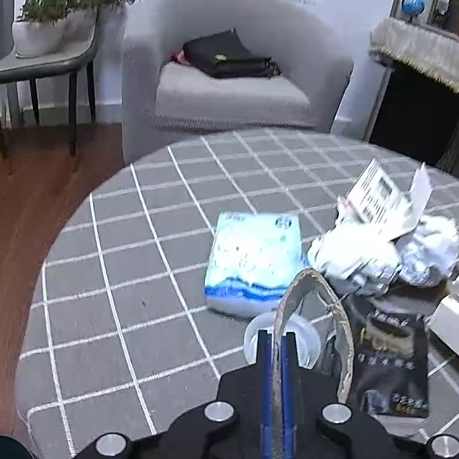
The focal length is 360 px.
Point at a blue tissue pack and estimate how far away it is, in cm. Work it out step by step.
Position in the image: (253, 256)
Endpoints: (206, 265), (306, 267)
Size in pixels = √((306 - 206)² + (267 - 265)²) = 100 px
Real size ≈ 6.1 cm
Depth = focal length · real size / size in pixels = 360 · 6.1 / 100 = 22.0 cm
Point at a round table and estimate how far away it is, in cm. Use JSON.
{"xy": [117, 239], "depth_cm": 22.6}
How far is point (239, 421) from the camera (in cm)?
7.9
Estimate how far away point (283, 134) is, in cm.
40.2
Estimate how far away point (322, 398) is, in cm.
8.9
